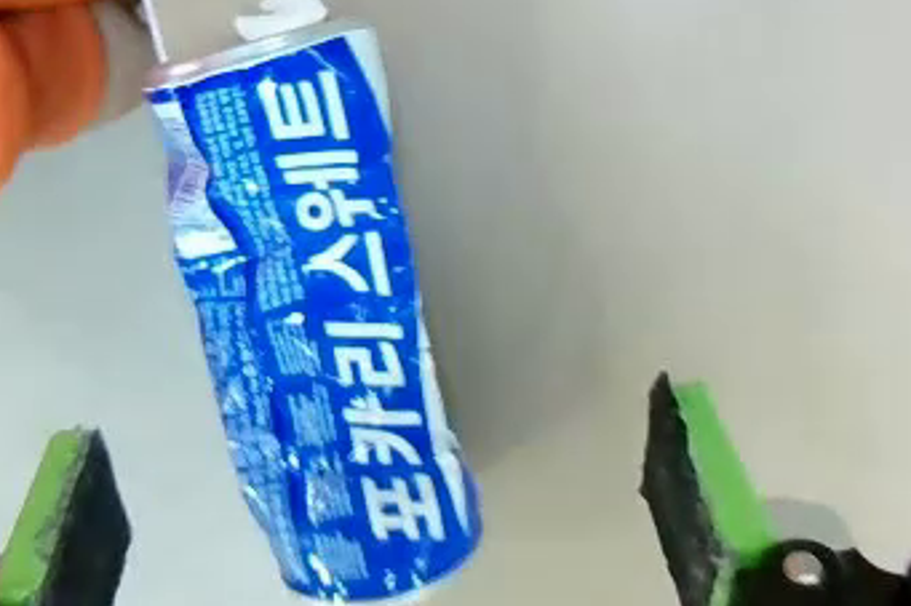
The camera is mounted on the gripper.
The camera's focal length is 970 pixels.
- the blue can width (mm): 49
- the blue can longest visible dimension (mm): 140
